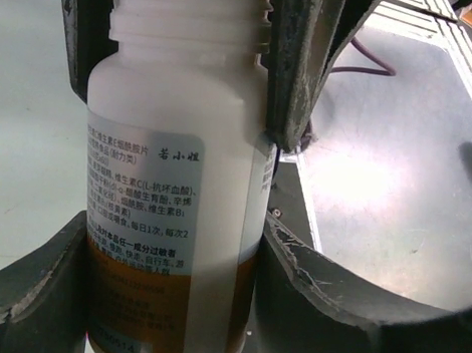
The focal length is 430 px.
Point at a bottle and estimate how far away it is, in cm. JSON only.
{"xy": [180, 147], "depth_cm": 9.2}
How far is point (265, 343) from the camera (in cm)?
10.5
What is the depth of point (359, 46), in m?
0.681
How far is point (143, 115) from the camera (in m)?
0.092
